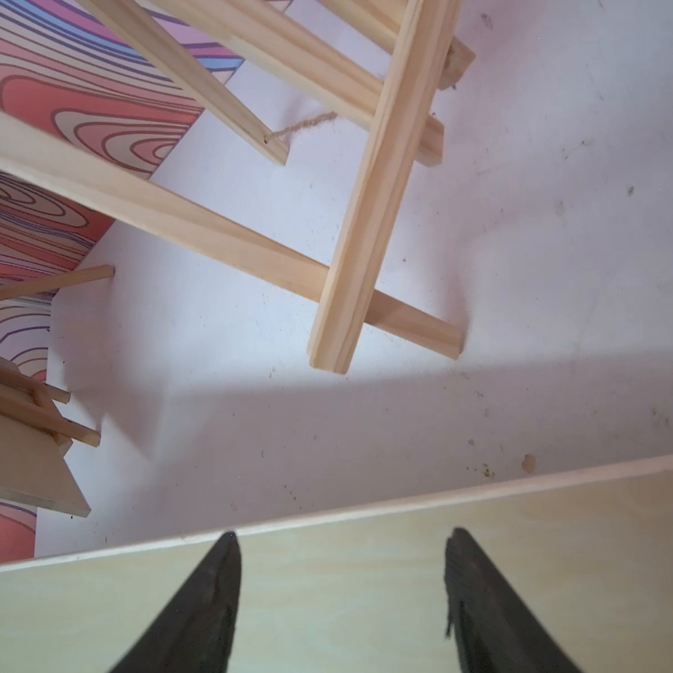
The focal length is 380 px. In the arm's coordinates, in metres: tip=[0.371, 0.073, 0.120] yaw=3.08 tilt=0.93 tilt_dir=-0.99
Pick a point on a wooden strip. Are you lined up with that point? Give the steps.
Wooden strip: pixel (325, 344)
Where the gripper would land if lowered straight down: (494, 496)
Gap right in the picture ≈ -0.033 m
Gap up in the picture ≈ 0.058 m
Picture right, in the arm's axes = (cos(yaw), sin(yaw)) = (cos(3.08), sin(3.08)) = (-0.998, 0.062)
Picture up, in the arm's axes = (-sin(yaw), cos(yaw)) = (-0.062, -0.998)
Move = gap right × picture right + gap up × picture up = -0.033 × (-0.998, 0.062) + 0.058 × (-0.062, -0.998) = (0.029, -0.060) m
Target = tip + move = (0.371, 0.073) + (0.029, -0.060) = (0.400, 0.013) m
Length of the move = √(0.029² + (-0.060)²) = 0.067 m
Lined up (within 0.02 m)? 0.067 ≥ 0.02, so no
